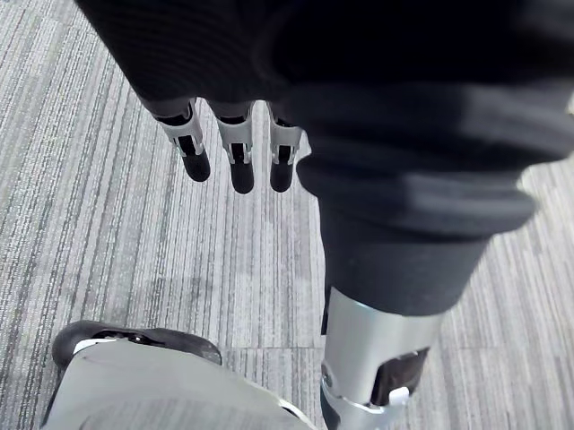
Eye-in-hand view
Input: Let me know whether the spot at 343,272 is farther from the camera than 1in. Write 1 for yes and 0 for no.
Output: 1
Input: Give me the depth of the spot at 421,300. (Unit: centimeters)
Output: 7cm
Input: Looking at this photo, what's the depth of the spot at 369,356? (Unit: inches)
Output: 3in
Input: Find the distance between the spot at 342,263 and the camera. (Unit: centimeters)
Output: 7cm
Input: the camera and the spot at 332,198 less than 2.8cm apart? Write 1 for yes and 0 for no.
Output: 0
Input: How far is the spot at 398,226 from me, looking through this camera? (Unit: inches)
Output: 2in
